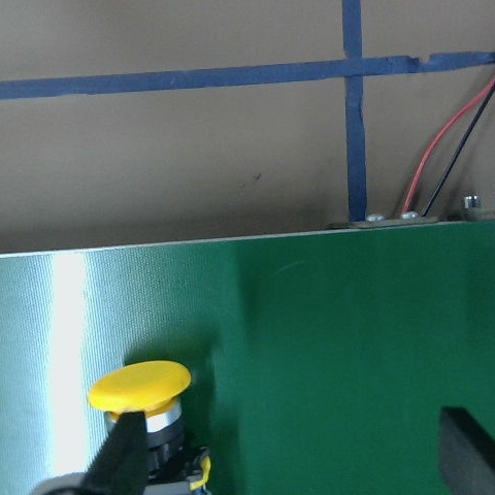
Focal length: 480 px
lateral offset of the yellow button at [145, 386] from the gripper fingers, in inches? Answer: left 2.2 inches
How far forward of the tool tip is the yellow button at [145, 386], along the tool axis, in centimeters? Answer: approx. 3.1 centimeters
